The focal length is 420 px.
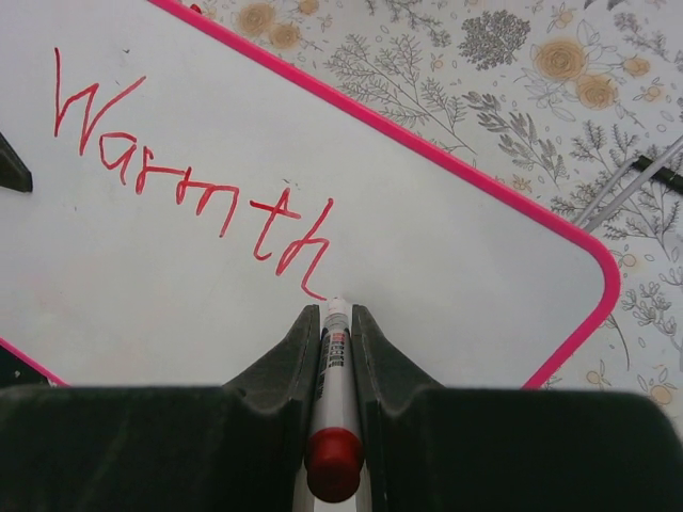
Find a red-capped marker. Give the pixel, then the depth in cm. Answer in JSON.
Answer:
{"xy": [335, 352], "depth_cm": 11.2}

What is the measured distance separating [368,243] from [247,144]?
0.245ft

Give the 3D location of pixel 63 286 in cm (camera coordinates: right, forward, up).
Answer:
(-17.8, 26.6, -1.6)

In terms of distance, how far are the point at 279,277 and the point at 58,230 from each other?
148 millimetres

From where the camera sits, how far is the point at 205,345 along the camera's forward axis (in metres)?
0.244

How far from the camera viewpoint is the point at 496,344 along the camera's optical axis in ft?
0.623

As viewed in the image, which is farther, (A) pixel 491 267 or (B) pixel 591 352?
(B) pixel 591 352

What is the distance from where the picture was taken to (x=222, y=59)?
19.2 cm

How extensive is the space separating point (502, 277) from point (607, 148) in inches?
8.76

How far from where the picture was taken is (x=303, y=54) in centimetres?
39.7

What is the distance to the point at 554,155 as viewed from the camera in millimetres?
332

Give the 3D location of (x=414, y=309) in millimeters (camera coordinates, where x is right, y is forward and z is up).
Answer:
(34, 197, -23)

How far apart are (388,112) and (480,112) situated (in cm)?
7.7

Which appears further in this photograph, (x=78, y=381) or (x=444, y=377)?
(x=78, y=381)

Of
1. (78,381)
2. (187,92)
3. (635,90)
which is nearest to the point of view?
(187,92)

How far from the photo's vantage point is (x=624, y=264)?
30.4cm

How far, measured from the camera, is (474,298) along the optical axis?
0.614ft

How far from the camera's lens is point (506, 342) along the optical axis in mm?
188
